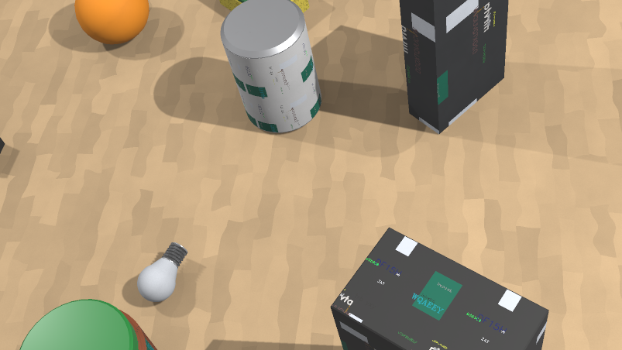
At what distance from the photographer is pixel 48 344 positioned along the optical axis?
1.823 ft

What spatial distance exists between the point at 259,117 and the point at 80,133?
0.618ft

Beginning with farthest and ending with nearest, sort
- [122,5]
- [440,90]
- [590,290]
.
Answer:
[122,5] > [440,90] > [590,290]

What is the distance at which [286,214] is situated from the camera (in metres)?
0.710

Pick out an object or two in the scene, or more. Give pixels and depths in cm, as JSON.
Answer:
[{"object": "can", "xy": [272, 63], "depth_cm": 68.3}, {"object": "bulb", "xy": [161, 275], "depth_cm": 66.0}]

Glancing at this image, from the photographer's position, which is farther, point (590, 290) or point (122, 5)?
point (122, 5)

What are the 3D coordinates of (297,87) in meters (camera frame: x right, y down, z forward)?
(-0.012, -0.078, 0.718)

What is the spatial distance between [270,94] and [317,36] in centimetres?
14.1

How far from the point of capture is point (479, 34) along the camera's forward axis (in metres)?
0.681

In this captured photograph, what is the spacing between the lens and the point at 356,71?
0.794 metres

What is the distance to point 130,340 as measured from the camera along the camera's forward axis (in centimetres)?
54.9

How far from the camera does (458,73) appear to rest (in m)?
0.693

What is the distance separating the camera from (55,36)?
0.893 m

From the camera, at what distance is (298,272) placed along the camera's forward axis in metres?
0.676

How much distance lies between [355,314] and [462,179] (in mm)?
287

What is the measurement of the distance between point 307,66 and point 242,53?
6.6cm

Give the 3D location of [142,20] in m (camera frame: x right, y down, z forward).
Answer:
(-0.175, -0.160, 0.841)

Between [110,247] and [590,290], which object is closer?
[590,290]
